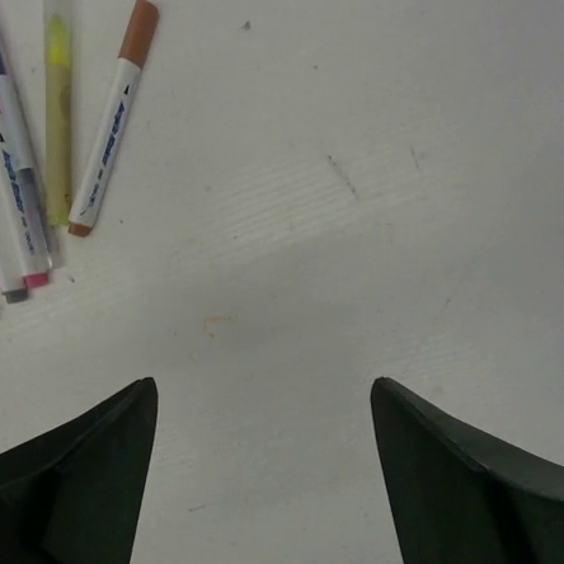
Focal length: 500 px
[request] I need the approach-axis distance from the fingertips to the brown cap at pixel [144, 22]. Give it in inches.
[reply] 7.5 inches
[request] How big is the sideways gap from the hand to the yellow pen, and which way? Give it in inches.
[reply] 4.1 inches left
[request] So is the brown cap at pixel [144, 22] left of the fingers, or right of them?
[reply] left
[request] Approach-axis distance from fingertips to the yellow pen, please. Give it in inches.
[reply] 6.9 inches
